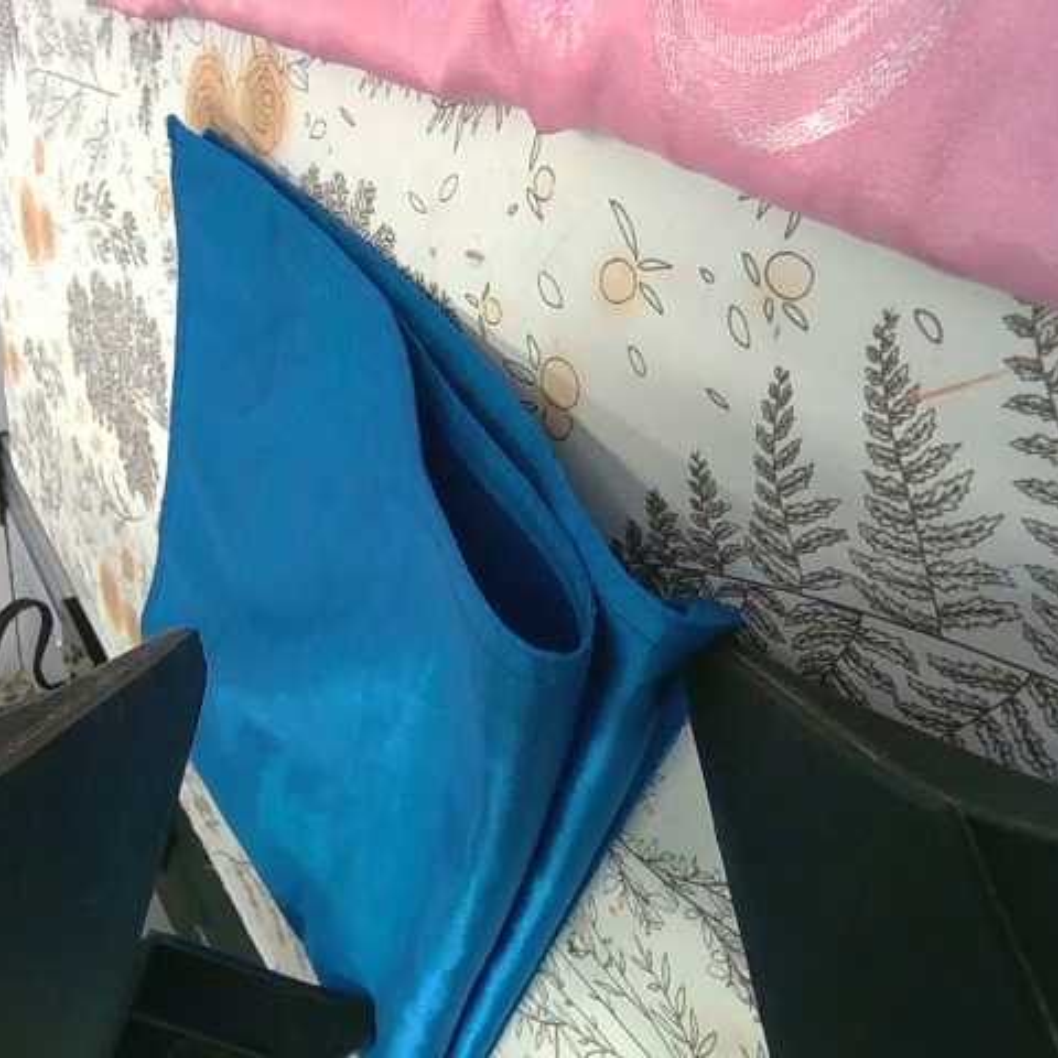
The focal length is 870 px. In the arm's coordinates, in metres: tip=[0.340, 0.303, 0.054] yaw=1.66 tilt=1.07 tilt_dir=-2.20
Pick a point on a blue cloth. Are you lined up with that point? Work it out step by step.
Blue cloth: pixel (446, 699)
Where the gripper would land, going straight down: (562, 617)
Gap right in the picture ≈ -0.048 m
Gap up in the picture ≈ -0.038 m
Picture right, in the arm's axes = (cos(yaw), sin(yaw)) = (cos(1.66), sin(1.66)) = (-0.089, 0.996)
Picture up, in the arm's axes = (-sin(yaw), cos(yaw)) = (-0.996, -0.089)
Move = gap right · picture right + gap up · picture up = -0.048 · (-0.089, 0.996) + (-0.038) · (-0.996, -0.089) = (0.042, -0.044) m
Goal = tip + move = (0.340, 0.303) + (0.042, -0.044) = (0.382, 0.259) m
Length of the move = √(0.042² + (-0.044)²) = 0.061 m
Lined up (within 0.02 m)? 0.061 ≥ 0.02, so no
